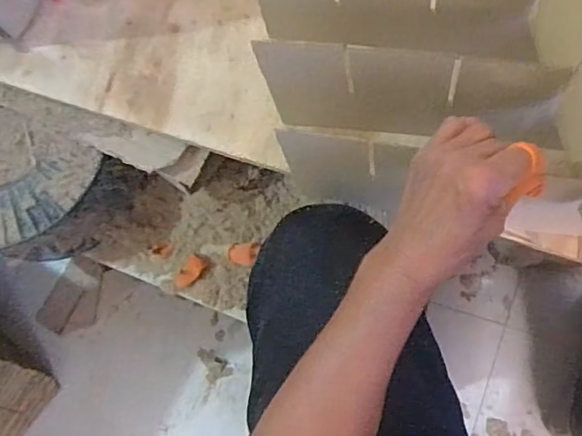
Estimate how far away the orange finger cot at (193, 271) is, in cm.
62.7
